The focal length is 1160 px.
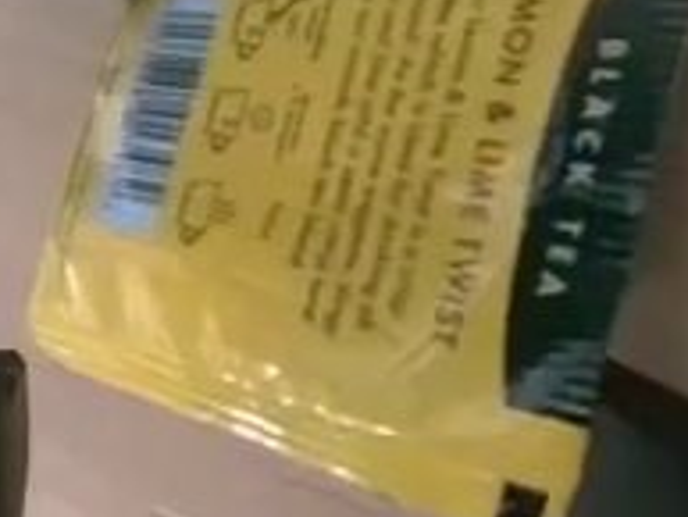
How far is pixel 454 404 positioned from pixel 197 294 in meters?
0.034

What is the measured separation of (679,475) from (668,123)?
0.032 metres

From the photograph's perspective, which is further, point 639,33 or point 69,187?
point 69,187

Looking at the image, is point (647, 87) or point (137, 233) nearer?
point (647, 87)

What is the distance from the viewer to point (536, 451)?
104mm

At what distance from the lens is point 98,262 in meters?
0.139

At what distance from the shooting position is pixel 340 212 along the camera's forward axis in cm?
11.9

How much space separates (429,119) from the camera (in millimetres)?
115

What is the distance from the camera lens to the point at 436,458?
109 millimetres

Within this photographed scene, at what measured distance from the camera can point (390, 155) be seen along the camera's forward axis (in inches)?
4.59

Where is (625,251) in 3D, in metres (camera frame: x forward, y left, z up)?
(0.103, -0.024, 0.001)

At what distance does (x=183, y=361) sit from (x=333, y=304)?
0.021 meters

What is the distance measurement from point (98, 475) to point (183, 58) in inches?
2.26

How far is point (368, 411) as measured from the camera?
0.114 m

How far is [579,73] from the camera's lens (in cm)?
10.7

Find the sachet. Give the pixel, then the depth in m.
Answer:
(368,115), 0.119 m

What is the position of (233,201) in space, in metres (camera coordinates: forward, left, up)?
(0.128, 0.013, 0.006)
